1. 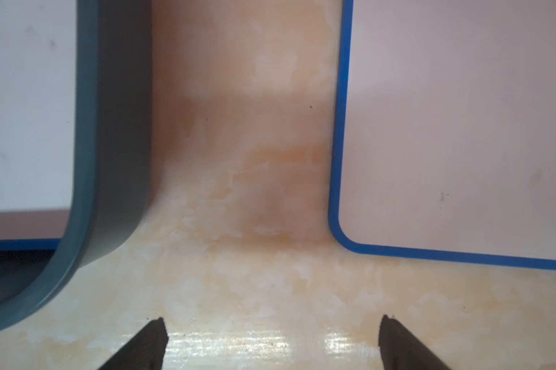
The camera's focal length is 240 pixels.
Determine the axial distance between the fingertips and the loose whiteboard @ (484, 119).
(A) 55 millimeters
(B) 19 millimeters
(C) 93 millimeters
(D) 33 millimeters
(C)
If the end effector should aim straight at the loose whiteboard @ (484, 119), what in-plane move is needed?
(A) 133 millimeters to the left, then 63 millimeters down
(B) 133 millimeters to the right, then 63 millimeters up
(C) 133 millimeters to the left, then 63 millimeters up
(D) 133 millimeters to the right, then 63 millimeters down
(B)
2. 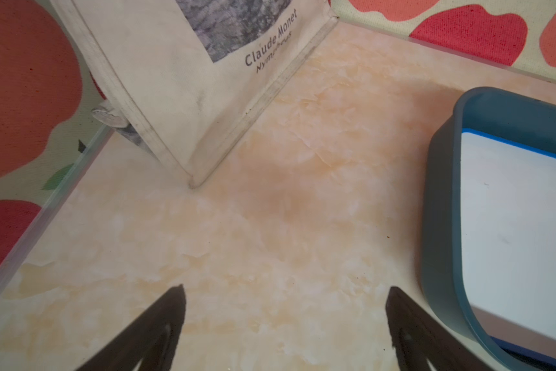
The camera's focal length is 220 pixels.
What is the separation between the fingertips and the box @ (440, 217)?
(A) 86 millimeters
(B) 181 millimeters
(B)
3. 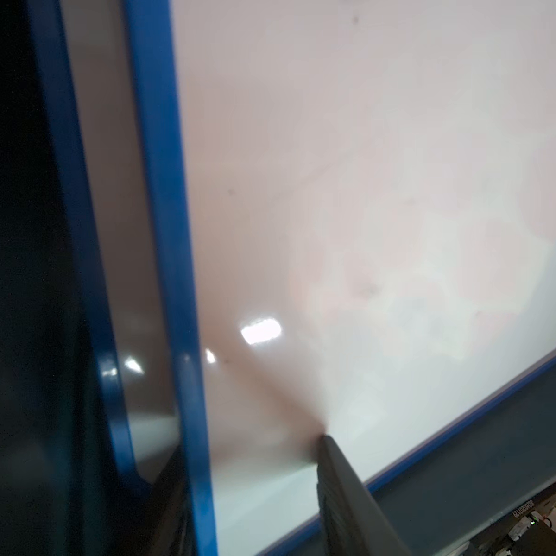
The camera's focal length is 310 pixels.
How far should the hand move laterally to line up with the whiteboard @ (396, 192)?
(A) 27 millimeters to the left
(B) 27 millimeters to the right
(B)
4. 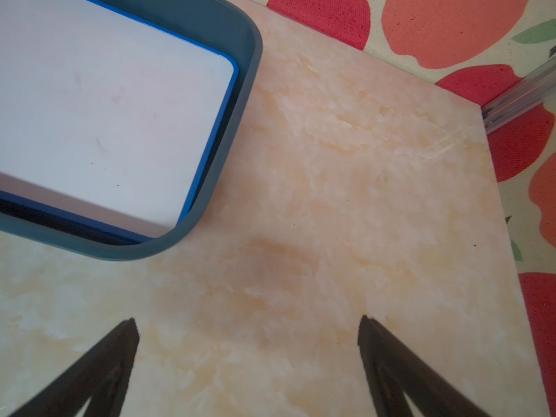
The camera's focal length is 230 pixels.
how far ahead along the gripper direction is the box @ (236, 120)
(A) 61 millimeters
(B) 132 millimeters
(B)
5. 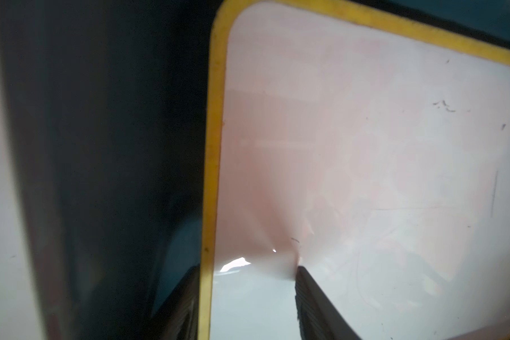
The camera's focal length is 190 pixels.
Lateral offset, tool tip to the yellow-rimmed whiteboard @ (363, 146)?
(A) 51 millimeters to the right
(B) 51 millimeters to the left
(A)
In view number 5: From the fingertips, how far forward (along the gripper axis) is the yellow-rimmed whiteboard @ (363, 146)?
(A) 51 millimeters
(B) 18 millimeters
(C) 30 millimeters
(B)
